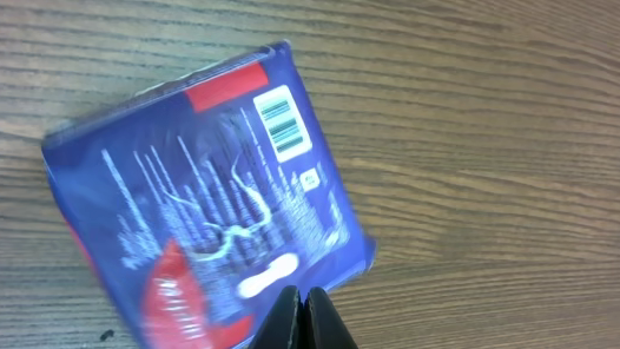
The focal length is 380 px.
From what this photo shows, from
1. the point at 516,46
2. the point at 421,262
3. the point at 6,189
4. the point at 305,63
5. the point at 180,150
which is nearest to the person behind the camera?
the point at 180,150

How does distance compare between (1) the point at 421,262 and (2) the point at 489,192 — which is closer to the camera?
(1) the point at 421,262

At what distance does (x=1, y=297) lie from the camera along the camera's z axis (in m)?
0.19

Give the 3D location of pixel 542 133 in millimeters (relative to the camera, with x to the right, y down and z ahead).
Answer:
(201, -35, 331)

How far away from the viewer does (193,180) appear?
166 millimetres

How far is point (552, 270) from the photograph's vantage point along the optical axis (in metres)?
0.35

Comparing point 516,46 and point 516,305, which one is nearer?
point 516,46

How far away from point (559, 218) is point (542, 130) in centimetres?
8.3

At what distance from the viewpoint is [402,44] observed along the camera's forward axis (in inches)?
10.54

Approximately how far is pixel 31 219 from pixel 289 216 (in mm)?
132

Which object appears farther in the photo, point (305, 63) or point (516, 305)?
point (516, 305)

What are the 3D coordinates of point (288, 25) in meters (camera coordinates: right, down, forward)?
(-0.013, -0.092, 0.234)

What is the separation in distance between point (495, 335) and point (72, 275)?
0.32 meters

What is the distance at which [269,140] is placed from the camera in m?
0.18

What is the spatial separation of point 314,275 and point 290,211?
0.04 m

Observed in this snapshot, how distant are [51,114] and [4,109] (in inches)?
0.79

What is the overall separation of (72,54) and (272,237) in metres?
0.14

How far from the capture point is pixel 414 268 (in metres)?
0.29

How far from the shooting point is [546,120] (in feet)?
1.08

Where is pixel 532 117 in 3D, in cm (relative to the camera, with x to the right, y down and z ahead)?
(18.8, -4.8, 32.4)

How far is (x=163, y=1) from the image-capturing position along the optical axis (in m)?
0.21

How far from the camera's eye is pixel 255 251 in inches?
7.11

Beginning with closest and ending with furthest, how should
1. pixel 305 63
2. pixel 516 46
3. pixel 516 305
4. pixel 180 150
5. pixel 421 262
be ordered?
pixel 180 150, pixel 305 63, pixel 421 262, pixel 516 46, pixel 516 305
